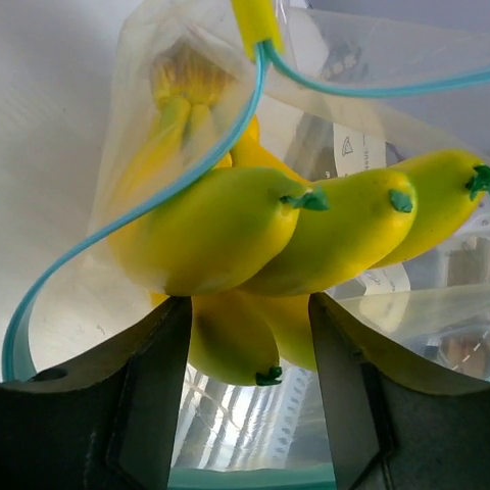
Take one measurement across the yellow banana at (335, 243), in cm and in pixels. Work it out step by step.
True span ~ 4.8 cm
Edges: (298, 294), (390, 169)
Apparent span = sqrt((390 - 298)**2 + (294 - 169)**2) = 155 px
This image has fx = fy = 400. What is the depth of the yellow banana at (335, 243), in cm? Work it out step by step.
Distance from the camera = focal length * true span / apparent span = 400 * 4.8 / 155 = 12.4 cm
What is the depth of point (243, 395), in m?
0.387
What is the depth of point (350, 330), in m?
0.103
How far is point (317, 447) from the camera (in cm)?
48.7
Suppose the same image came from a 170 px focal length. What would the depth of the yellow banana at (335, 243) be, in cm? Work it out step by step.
Distance from the camera = focal length * true span / apparent span = 170 * 4.8 / 155 = 5.3 cm
